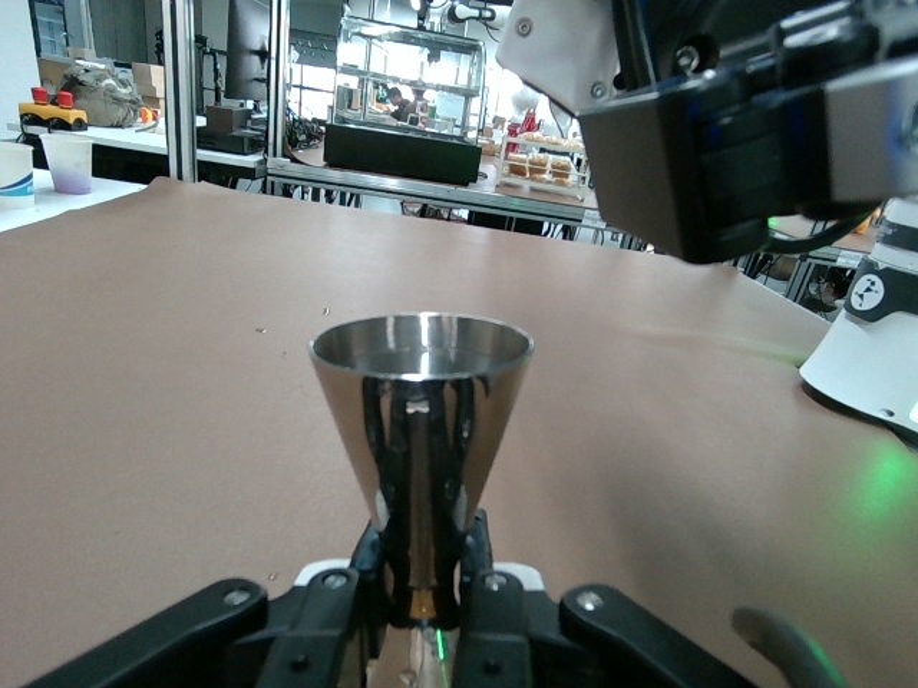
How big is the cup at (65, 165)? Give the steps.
Real span ~ 9.4 cm
Edge pixels: (65, 135), (65, 192)
Span in the image = 192 - 135 = 57 px
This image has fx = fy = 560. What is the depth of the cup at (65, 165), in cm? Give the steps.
Distance = focal length * real span / span in the image = 560 * 9.4 / 57 = 92.4 cm
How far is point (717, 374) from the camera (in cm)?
61.3
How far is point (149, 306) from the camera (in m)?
0.541
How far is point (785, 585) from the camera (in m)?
0.321
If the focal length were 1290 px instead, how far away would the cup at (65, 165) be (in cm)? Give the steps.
Distance = focal length * real span / span in the image = 1290 * 9.4 / 57 = 212.7 cm
